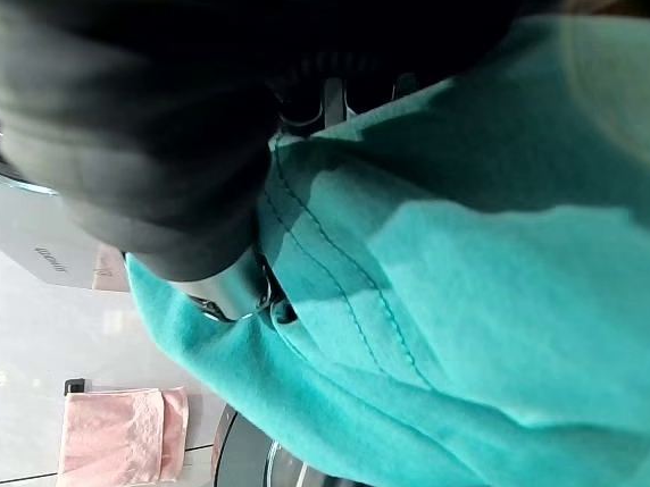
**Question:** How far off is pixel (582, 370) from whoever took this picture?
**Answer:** Roughly 3.0in.

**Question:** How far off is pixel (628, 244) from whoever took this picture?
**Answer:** Roughly 3.0in.

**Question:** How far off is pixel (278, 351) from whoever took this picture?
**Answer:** Roughly 3.7in.

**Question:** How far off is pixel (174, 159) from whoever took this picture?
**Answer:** Roughly 2.3in.

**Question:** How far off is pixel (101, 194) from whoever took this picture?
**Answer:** Roughly 3.2in.

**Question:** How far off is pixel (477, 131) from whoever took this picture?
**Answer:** Roughly 3.3in.

